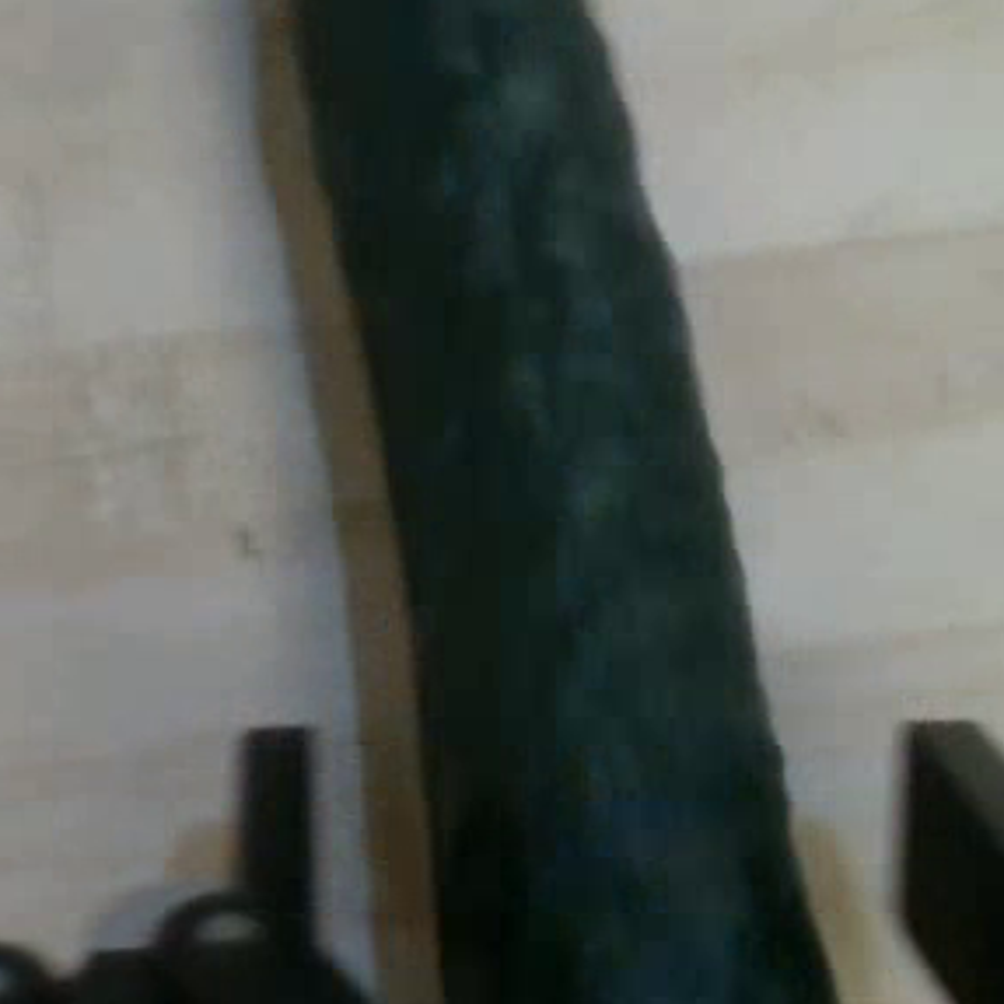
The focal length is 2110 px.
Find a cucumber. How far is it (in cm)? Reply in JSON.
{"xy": [627, 939], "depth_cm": 17.5}
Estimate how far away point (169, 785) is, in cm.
22.7
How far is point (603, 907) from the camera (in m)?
0.177
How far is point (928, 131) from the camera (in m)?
0.256
